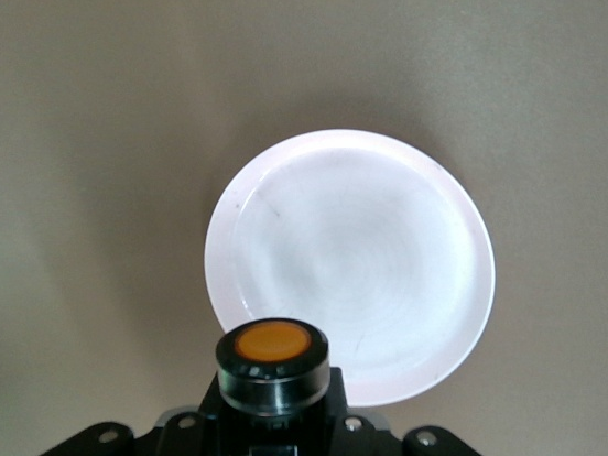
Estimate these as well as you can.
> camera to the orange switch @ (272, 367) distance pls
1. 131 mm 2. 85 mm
1
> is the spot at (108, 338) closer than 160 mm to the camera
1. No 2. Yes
1
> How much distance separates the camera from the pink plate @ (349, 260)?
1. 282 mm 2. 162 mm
1
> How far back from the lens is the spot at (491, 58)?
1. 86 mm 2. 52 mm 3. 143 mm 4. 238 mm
4
